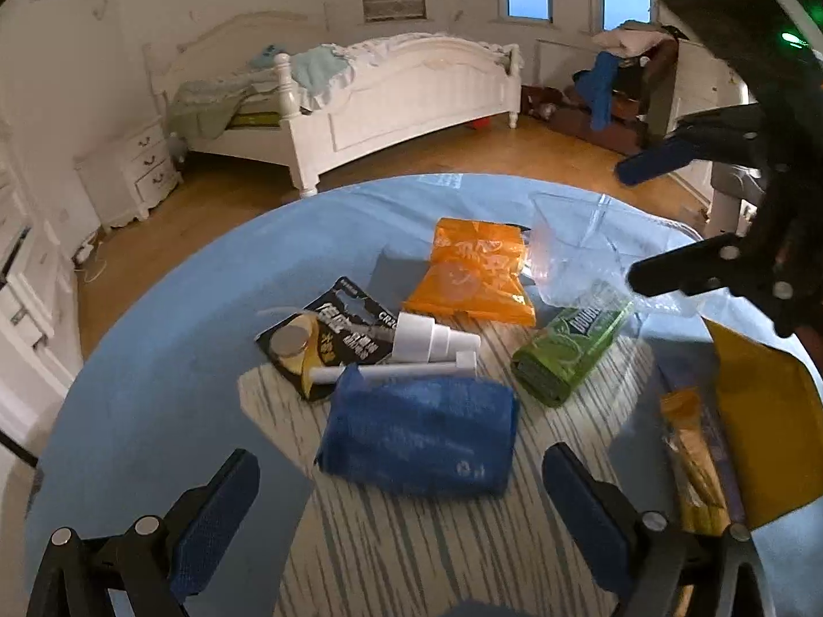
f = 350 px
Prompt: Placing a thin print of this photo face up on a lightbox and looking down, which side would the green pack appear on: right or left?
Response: right

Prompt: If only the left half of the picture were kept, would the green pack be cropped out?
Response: yes

